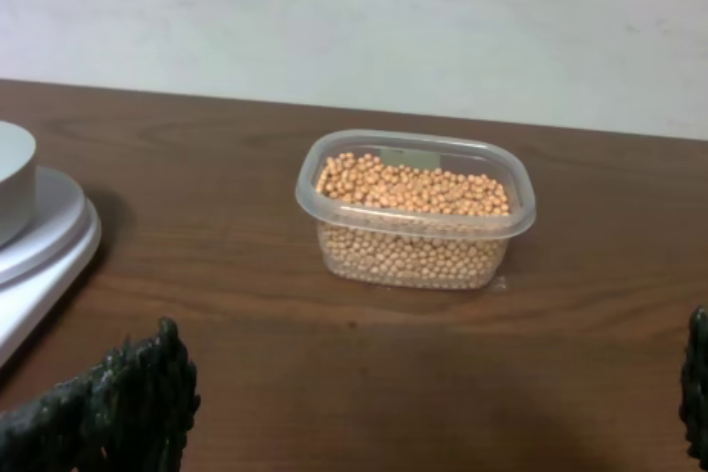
Prompt: Between the tub at column 310, row 196 and the beans at column 419, row 184, which sits farther from the robot's fingertips?
(A) the tub
(B) the beans
Response: B

Prompt: In the photo, is the scale at column 26, row 276 further right or further left than the tub at column 310, row 196?
(A) right
(B) left
Response: B

Prompt: Down or up in the picture: which way must the beans at column 419, row 184 go to end up at the scale at column 26, row 276?
(A) up
(B) down
Response: B

